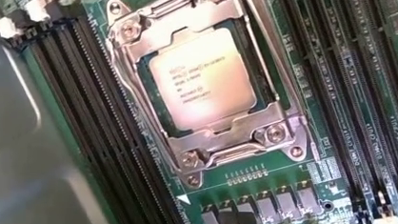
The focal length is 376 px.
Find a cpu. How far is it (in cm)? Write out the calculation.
Location: (207, 83)
Opposite edges: (185, 39), (222, 123)
Span in pixels = √((222 − 185)² + (123 − 39)²) = 92 px
True span ≈ 4.2 cm
Depth = focal length × true span ÷ span in pixels = 376 × 4.2 ÷ 92 = 17.2 cm
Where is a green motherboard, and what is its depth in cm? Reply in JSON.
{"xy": [361, 13], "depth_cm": 15.1}
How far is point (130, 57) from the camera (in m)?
0.179
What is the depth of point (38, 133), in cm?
20.0
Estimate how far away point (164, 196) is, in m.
0.204
